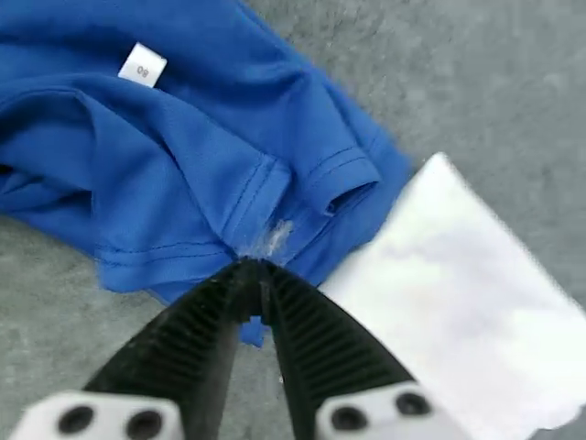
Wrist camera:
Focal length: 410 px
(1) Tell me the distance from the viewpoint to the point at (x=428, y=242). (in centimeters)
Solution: 23 centimeters
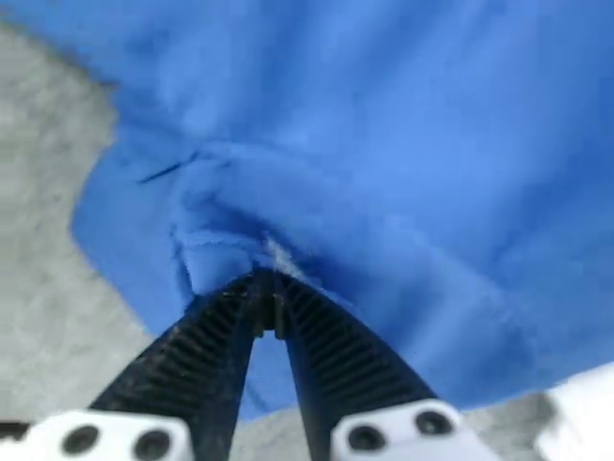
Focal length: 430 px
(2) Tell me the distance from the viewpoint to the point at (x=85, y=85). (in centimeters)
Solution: 12 centimeters
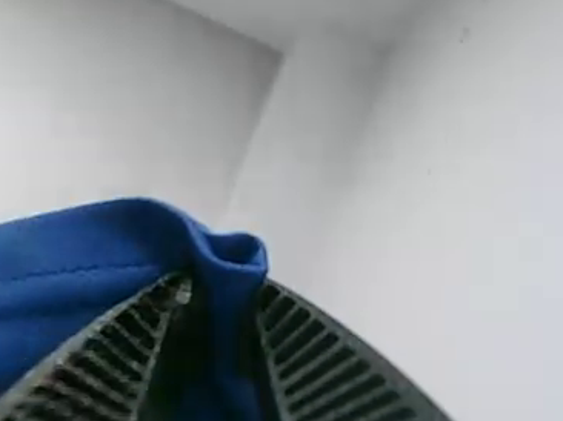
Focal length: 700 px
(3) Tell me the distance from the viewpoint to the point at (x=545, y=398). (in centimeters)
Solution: 61 centimeters
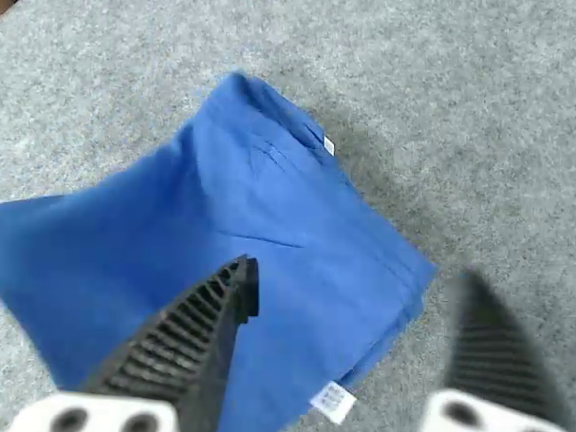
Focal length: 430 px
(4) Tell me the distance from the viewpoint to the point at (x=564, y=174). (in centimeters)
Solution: 23 centimeters
